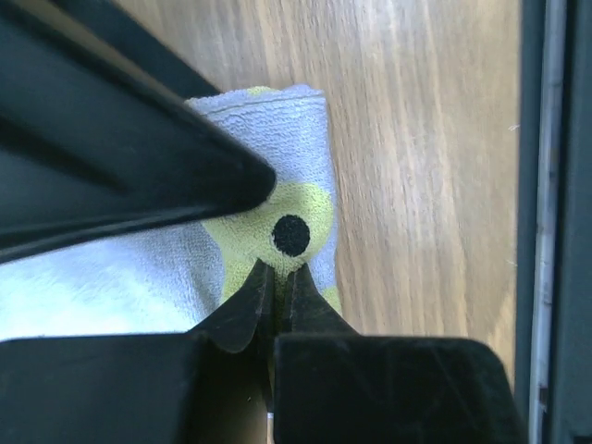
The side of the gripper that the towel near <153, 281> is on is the left.
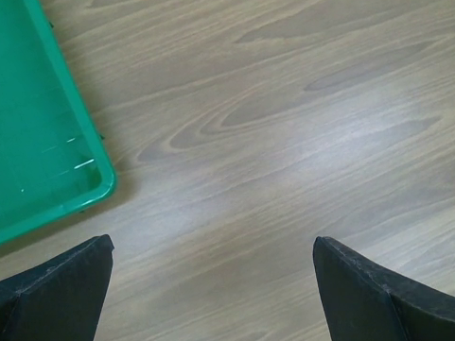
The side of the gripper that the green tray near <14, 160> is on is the left.
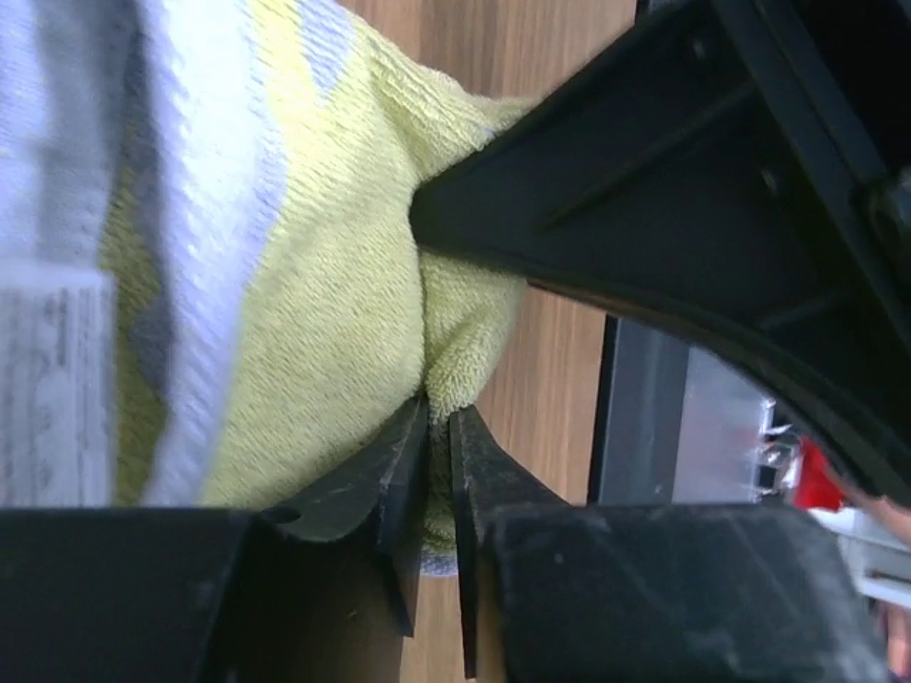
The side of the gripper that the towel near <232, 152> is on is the left.
